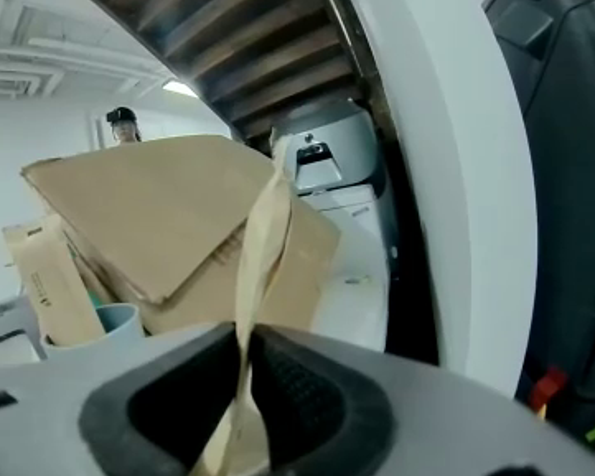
What's the camera's distance to the surface at x=299, y=188? (Unit: centimeters) Format: JSON
Answer:
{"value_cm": 121}
Let me know the depth of the surface at x=284, y=126. (Unit: centimeters) Format: JSON
Answer:
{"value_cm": 116}
Which is closest to the camera between the surface at x=243, y=28 and the surface at x=300, y=208? Format: JSON
Answer:
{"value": "surface at x=300, y=208"}
Is the surface at x=437, y=254 more than 110 centimeters from where the picture was taken? Format: JSON
Answer:
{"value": false}
How much is the distance from the surface at x=162, y=0 to the surface at x=437, y=254? (Unit: centimeters) Format: JSON
Answer:
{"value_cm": 199}
